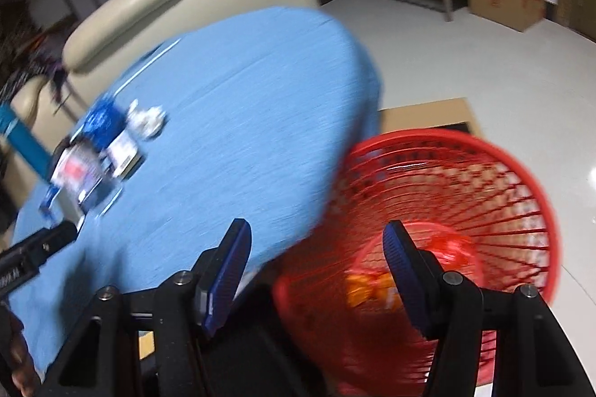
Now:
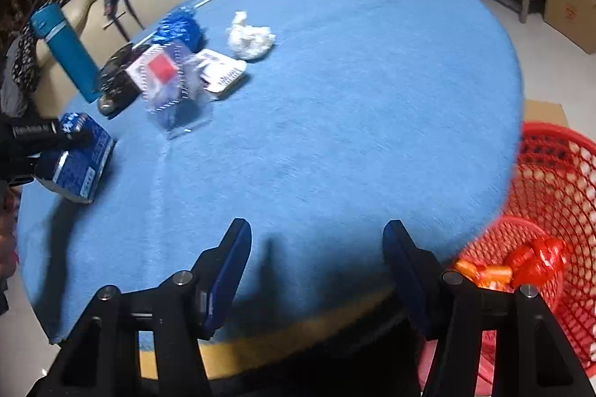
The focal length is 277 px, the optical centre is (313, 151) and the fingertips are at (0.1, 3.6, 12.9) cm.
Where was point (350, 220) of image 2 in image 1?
[187, 257]
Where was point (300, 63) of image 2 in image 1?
[180, 134]
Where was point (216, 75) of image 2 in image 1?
[121, 160]
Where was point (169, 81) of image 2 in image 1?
[84, 176]
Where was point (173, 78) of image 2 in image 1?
[87, 172]
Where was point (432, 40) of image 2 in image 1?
[283, 88]
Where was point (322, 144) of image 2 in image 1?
[180, 203]
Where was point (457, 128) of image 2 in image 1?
[276, 166]
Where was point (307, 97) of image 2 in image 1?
[177, 165]
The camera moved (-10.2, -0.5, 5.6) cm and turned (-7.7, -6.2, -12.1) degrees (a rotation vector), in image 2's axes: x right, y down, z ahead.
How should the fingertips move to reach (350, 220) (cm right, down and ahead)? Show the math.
Match in image 1: (187, 257)
Lens distortion: too large to triangulate
Depth by eye: about 14.7 cm
Right of the camera = (x - centre x) * depth / focal length = (350 - 313) * 14.7 / 277 = 2.0 cm
Down from the camera = (y - centre y) * depth / focal length = (220 - 151) * 14.7 / 277 = 3.7 cm
From the fingertips = (right, down, depth) - fingertips = (2.0, 3.7, 14.7) - (0.1, 3.6, 12.9) = (1.9, 0.1, 1.8) cm
Is that point where the fingertips would close? no
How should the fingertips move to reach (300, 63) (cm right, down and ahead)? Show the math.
Match in image 1: (180, 134)
Lens distortion: too large to triangulate
Depth by eye: about 26.1 cm
Right of the camera: about -1.3 cm
Down from the camera: about -8.6 cm
From the fingertips = (right, down, depth) - fingertips = (-1.3, -8.6, 26.1) - (0.1, 3.6, 12.9) = (-1.4, -12.2, 13.2) cm
Is that point where the fingertips would close? no
